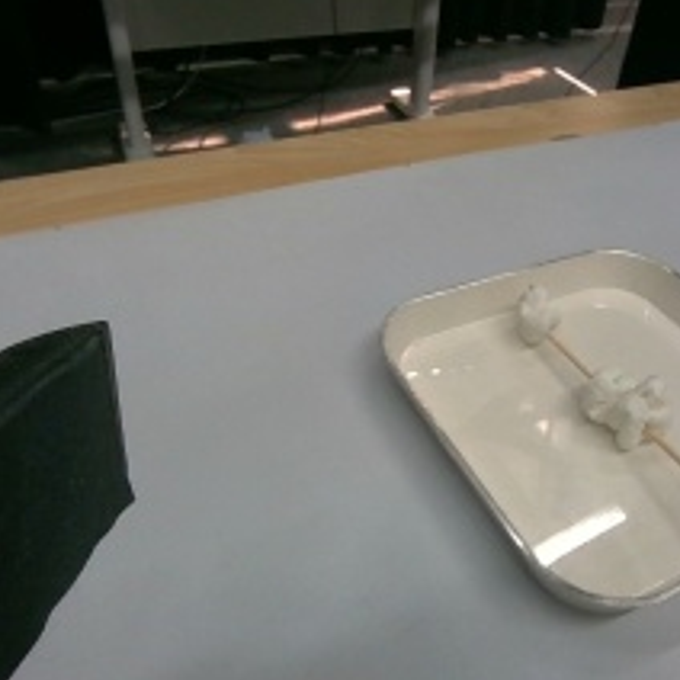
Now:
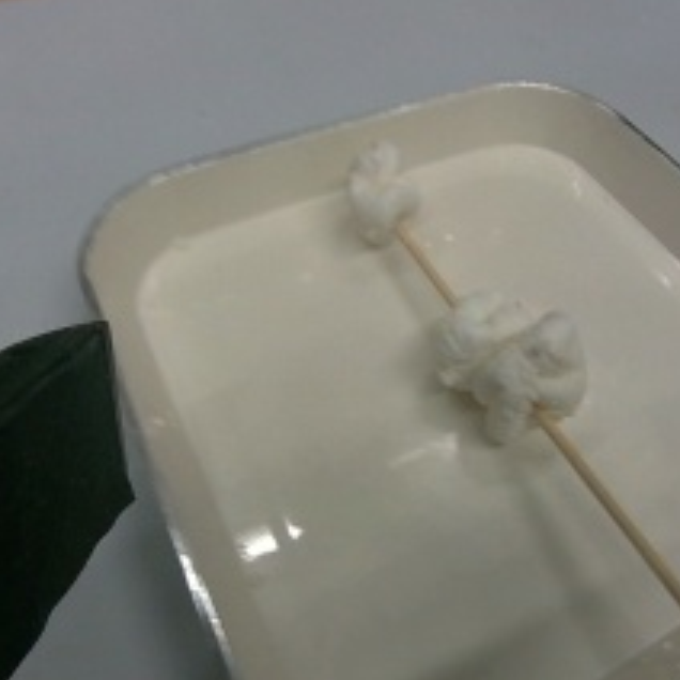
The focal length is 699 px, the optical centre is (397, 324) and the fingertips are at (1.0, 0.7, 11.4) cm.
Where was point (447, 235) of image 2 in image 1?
[576, 339]
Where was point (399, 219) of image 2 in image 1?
[550, 329]
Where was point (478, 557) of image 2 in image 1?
[622, 507]
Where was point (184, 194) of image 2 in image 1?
[428, 309]
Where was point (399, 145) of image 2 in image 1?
[546, 286]
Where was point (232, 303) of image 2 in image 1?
[455, 374]
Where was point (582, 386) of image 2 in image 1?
[670, 419]
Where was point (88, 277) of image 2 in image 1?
[385, 354]
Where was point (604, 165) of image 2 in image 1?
[664, 300]
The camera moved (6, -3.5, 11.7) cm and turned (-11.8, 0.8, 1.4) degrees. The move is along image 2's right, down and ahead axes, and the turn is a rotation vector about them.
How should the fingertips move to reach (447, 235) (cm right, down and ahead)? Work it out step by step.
Same point in image 1: (576, 339)
Lens distortion: small
With the camera's turn undone = (576, 339) rotated by (11.8, -0.8, -1.4) degrees = (567, 189)
Parallax in x = 567 - 447 = 120 px
Pixels from centre = 567 - 397 = 170 px
Depth = (focal length * move right - pixels from centre * move ahead) / parallax = (699 * 6 - 170 * 11.7) / 120 = (4194 - 1989) / 120 = 2205 / 120 = 18.4 cm
Right of the camera = (x - centre x) * depth / focal length = (447 - 397) * 18.4 / 699 = 1.3 cm
Down from the camera = (y - centre y) * depth / focal length = (235 - 324) * 18.4 / 699 = -2.3 cm
From the fingertips = (right, down, depth) - fingertips = (1.3, -2.3, 18.4) - (1.0, 0.7, 11.4) = (0.3, -3.0, 7.0) cm
Between the fingers? no
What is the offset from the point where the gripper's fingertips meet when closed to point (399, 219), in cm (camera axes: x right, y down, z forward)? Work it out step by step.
Same point in image 1: (550, 329)
Lens distortion: small
With the camera's turn undone = (550, 329) rotated by (11.8, -0.8, -1.4) degrees = (541, 180)
Parallax in x = 541 - 399 = 142 px
Pixels from centre = 541 - 397 = 144 px
Depth = (focal length * move right - pixels from centre * move ahead) / parallax = (699 * 6 - 144 * 11.7) / 142 = (4194 - 1684.8) / 142 = 2509.2 / 142 = 17.7 cm
Right of the camera = (x - centre x) * depth / focal length = (399 - 397) * 17.7 / 699 = 0.1 cm
Down from the camera = (y - centre y) * depth / focal length = (219 - 324) * 17.7 / 699 = -2.7 cm
From the fingertips = (right, down, depth) - fingertips = (0.1, -2.7, 17.7) - (1.0, 0.7, 11.4) = (-0.9, -3.4, 6.3) cm
Between the fingers? no
